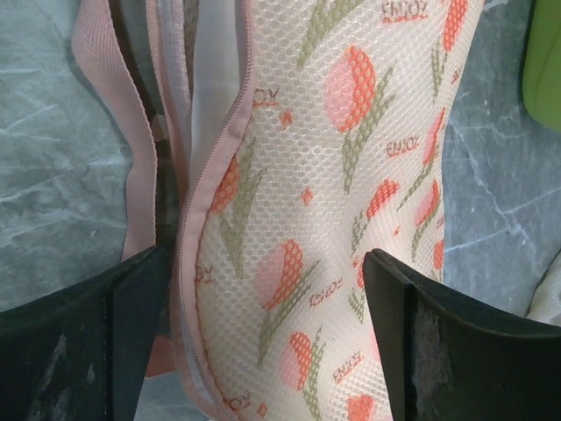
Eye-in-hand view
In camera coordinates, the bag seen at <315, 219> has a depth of 159 mm.
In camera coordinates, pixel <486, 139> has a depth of 314 mm.
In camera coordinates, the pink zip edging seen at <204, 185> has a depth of 140 mm.
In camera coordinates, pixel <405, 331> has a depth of 97 mm.
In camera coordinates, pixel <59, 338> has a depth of 75 mm.
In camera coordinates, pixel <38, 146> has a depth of 138 mm.
